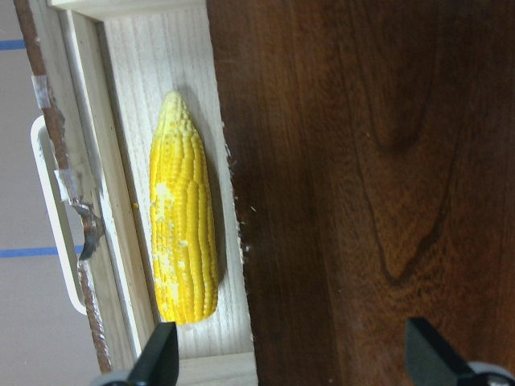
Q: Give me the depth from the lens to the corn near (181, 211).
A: Depth: 275mm.
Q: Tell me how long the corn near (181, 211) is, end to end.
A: It comes to about 178mm.
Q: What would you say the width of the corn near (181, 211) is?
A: 45mm, roughly.
